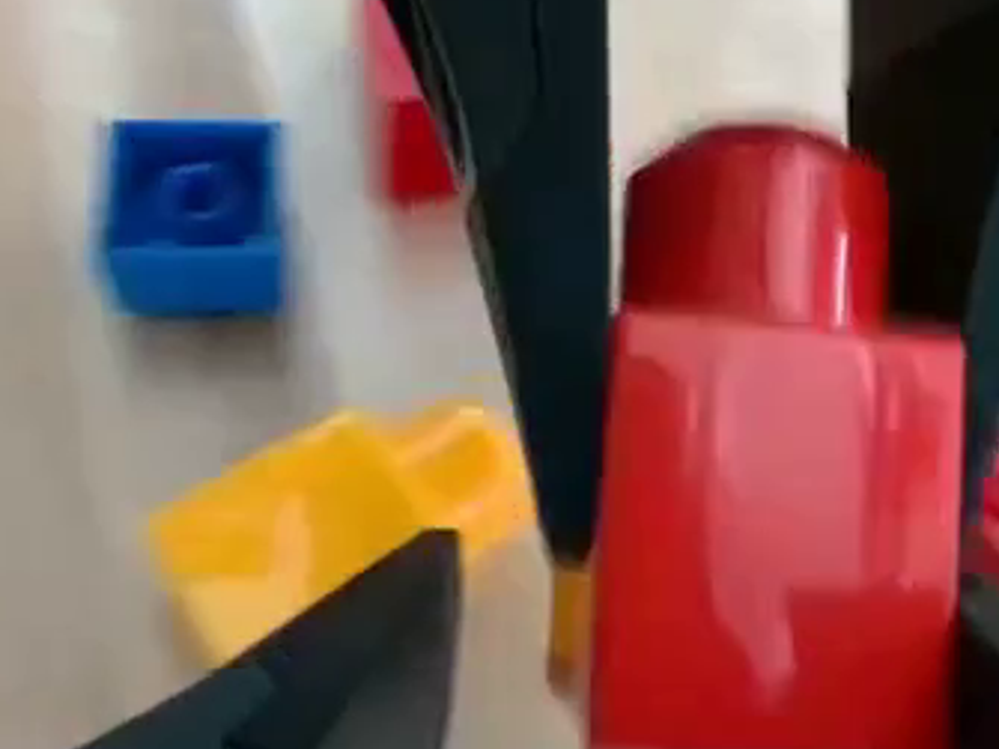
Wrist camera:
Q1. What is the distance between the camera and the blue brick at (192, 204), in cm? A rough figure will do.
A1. It's about 18 cm away.

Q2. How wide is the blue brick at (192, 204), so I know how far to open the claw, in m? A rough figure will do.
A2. The blue brick at (192, 204): about 0.03 m.

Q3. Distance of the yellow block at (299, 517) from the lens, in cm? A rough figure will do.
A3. Approximately 15 cm.

